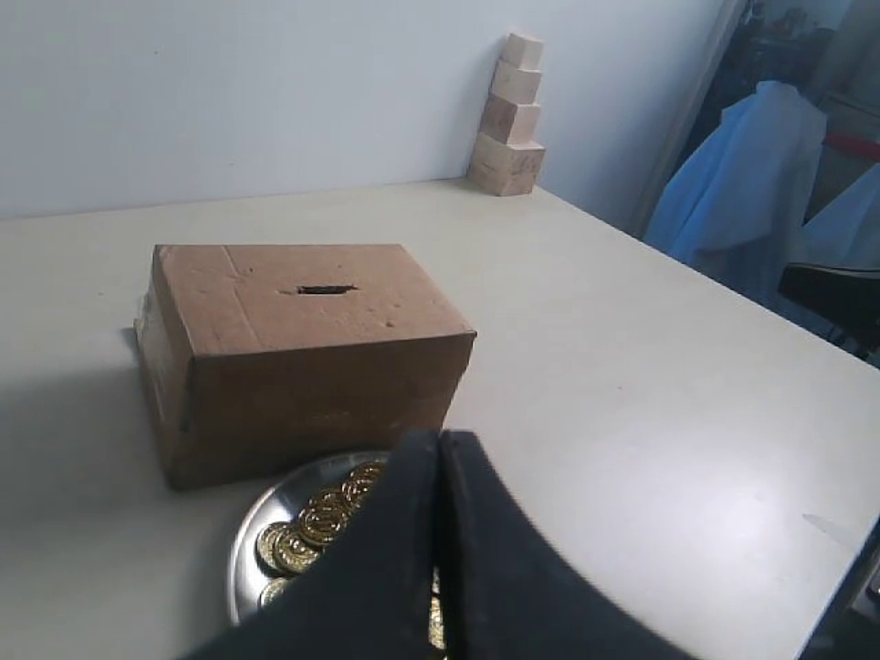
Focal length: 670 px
Prompt: Please estimate how far the plate seen at (250, 528) lies from the box seen at (304, 351). Answer in a sentence.
Response: distance from the plate to the box is roughly 10.7 centimeters

Prompt: Before I do anything, I need to know how wide the box is. Answer in a sentence.
Response: The span of the box from edge to edge is 15.6 centimeters.

Prompt: How much does the box measure along its longest side? Tell me briefly.
Response: Along its longest axis, the box measures 22.6 centimeters.

